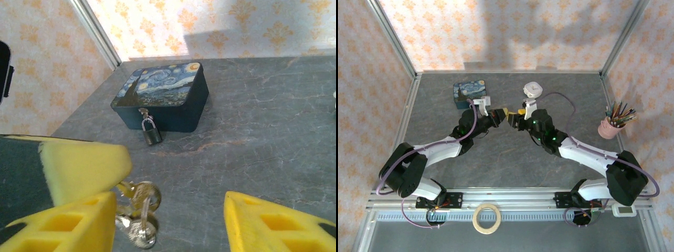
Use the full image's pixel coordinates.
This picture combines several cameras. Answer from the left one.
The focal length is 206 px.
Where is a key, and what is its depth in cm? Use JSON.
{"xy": [144, 197], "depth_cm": 11.1}
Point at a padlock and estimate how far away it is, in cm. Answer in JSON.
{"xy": [151, 132], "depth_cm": 39.7}
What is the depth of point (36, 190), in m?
0.084
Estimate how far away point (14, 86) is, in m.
0.566
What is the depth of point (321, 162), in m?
0.273
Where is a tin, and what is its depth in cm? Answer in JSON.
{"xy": [163, 94], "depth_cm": 38.1}
